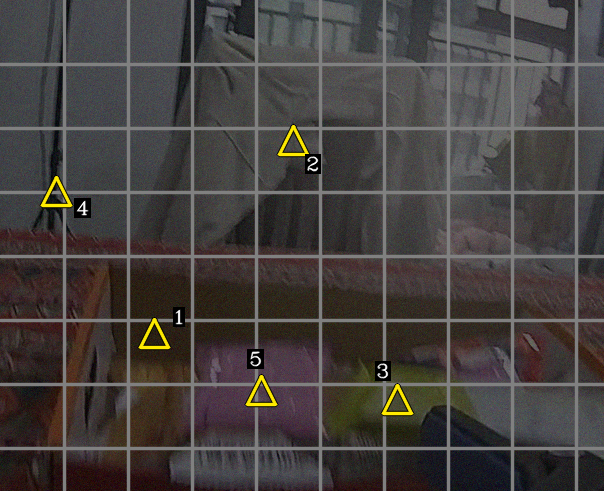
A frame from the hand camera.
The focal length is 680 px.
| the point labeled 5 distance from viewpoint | 33.0 cm |
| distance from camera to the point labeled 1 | 47.1 cm |
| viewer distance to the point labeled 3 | 32.6 cm |
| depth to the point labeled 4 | 180.9 cm |
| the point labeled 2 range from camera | 128.0 cm |
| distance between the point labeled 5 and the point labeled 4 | 163.6 cm |
